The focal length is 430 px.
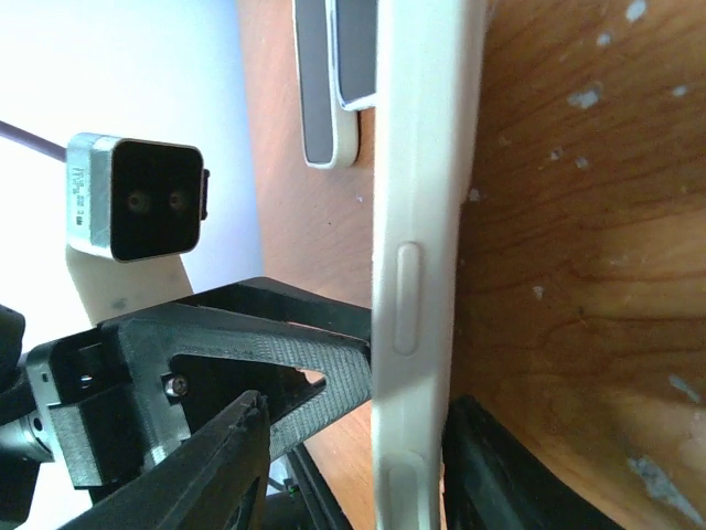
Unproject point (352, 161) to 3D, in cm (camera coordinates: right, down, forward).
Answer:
(0.0, -4.8, 20.7)

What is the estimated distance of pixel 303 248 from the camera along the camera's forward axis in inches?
13.88

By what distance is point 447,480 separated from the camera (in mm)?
91

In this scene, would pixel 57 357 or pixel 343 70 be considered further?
pixel 343 70

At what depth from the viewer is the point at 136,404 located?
13.8cm

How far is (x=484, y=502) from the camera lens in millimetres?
71

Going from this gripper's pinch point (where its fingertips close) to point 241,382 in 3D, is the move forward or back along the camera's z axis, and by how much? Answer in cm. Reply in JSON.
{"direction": "forward", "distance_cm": 5.8}

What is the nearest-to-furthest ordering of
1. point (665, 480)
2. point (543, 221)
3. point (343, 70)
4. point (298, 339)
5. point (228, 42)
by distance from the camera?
1. point (665, 480)
2. point (543, 221)
3. point (298, 339)
4. point (343, 70)
5. point (228, 42)

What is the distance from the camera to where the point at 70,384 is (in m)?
0.133

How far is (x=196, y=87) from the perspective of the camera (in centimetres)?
70.4

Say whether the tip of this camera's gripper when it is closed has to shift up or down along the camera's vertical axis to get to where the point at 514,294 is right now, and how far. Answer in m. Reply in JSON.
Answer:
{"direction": "up", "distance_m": 0.025}

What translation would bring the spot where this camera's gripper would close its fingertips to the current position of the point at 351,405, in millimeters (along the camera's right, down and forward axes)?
(-2, 9, 30)

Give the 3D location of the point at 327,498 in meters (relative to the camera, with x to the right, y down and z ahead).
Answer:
(-0.021, 0.197, 0.359)

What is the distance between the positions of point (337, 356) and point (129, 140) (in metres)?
0.099

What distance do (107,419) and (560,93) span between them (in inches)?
6.07

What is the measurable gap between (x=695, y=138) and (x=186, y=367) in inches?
5.46

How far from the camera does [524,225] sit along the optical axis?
10.1 centimetres

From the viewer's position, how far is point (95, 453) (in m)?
0.131

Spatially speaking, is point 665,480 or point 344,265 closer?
point 665,480

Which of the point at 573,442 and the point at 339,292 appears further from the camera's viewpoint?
the point at 339,292

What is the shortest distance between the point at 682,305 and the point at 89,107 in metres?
0.785

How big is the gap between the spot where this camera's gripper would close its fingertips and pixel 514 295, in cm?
4.7

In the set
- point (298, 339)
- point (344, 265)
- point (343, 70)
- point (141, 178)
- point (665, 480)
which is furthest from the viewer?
point (344, 265)

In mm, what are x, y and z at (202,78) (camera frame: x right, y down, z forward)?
(-248, -303, 707)

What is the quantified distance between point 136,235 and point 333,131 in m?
0.096

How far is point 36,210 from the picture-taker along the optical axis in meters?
0.632

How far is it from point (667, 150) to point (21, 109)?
2.647 ft
